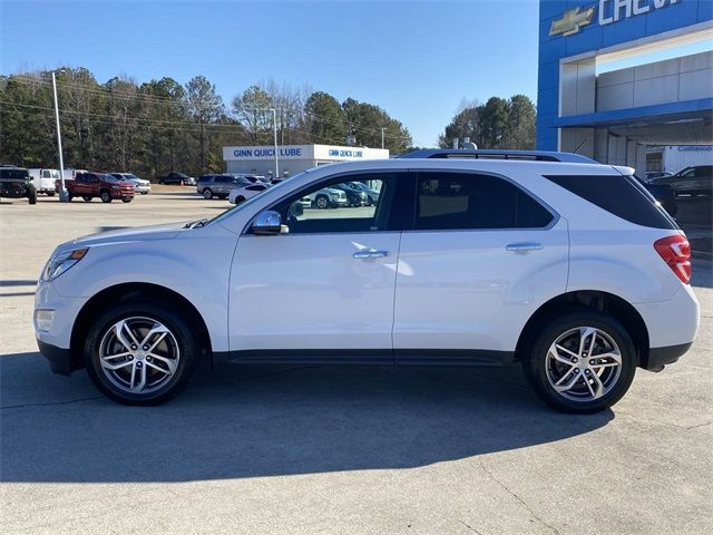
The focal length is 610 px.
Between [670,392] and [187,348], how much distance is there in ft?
13.0

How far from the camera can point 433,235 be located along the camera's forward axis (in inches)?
177

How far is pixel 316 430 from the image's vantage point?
428cm

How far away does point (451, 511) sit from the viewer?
10.8 feet

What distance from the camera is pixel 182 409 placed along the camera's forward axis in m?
4.61

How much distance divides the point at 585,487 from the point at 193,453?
2.41 metres

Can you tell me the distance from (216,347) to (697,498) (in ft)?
10.7

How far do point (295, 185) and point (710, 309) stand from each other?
6.68 m

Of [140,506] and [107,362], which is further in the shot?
[107,362]

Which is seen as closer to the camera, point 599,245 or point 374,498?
point 374,498

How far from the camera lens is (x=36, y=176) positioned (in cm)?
4322

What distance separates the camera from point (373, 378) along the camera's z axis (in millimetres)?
5438

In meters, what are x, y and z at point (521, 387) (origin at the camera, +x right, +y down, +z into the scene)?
(1.43, 1.03, 5.26)

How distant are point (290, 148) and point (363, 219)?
64.7m

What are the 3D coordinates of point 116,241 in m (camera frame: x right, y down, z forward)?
(-1.83, -0.20, 4.64)

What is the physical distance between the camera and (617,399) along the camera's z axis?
4621 millimetres

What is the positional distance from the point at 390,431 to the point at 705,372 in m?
3.30

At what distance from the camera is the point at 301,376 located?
18.0 feet

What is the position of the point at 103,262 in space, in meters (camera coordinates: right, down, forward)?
(-1.87, -0.04, 4.50)

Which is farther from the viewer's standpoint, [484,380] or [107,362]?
[484,380]

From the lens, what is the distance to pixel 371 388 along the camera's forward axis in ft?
17.0

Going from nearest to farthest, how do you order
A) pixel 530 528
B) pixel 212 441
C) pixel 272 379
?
1. pixel 530 528
2. pixel 212 441
3. pixel 272 379

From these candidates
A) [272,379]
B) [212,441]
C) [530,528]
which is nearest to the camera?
[530,528]
